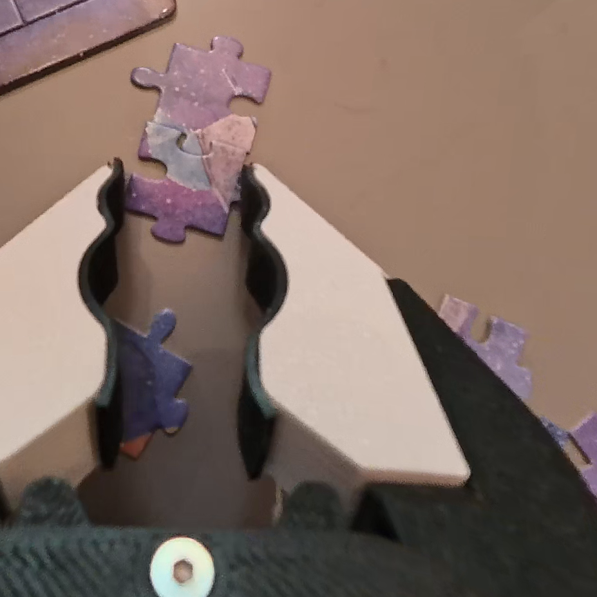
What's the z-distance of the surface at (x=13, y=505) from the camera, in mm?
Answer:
64 mm
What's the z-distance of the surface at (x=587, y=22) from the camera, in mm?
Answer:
180 mm
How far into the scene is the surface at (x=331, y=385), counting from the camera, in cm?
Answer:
7.9 cm
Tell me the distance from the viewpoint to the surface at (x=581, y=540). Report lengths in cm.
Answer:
6.9 cm
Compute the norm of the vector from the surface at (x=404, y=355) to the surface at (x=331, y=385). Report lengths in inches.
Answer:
0.5 in
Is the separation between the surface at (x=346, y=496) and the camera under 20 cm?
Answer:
Yep
